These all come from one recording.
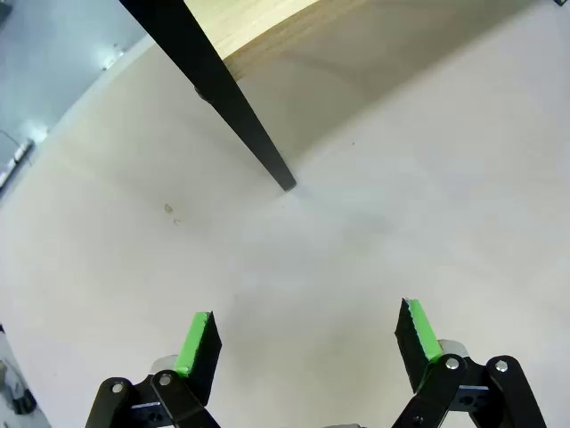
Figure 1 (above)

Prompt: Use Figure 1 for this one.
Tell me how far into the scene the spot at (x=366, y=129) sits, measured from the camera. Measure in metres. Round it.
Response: Around 0.24 m.

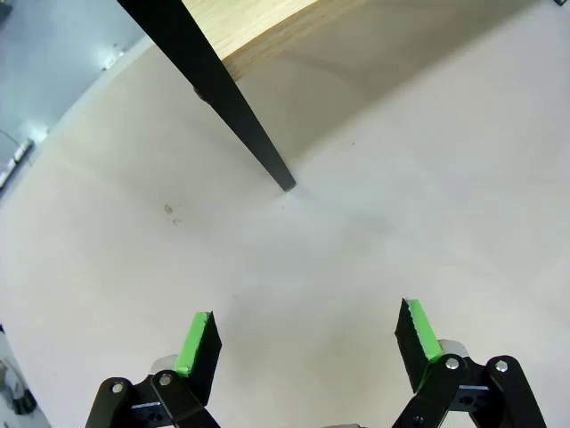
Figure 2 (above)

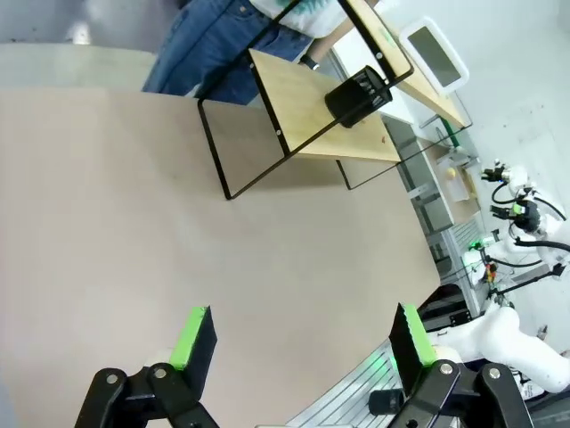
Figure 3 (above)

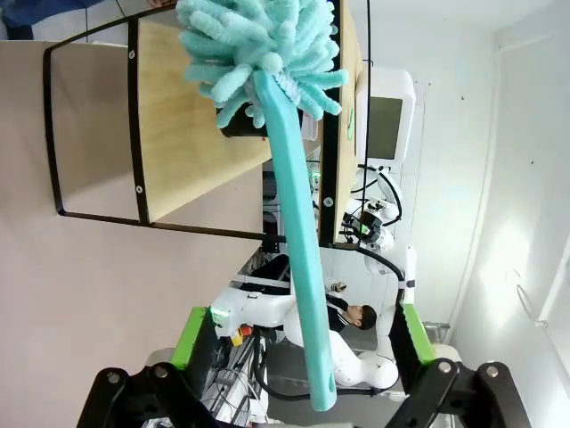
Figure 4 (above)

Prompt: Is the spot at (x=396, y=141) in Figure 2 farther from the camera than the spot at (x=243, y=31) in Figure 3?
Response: Nope.

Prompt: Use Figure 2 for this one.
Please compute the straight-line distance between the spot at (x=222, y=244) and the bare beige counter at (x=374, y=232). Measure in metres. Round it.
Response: Around 0.12 m.

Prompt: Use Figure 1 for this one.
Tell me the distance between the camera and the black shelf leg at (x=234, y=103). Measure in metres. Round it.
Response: Around 0.11 m.

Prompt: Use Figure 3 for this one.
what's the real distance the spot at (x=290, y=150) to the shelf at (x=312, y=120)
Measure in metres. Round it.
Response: Around 0.10 m.

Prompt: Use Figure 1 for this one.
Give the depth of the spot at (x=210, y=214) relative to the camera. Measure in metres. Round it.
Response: Around 0.25 m.

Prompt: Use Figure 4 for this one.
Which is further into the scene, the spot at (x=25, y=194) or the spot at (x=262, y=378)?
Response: The spot at (x=262, y=378).

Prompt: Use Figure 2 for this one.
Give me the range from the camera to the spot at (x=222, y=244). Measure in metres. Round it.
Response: Around 0.25 m.

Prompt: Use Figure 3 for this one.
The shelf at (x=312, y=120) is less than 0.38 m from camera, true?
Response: Nope.

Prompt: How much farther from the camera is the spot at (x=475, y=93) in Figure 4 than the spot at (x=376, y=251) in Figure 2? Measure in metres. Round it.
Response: 2.70 m.

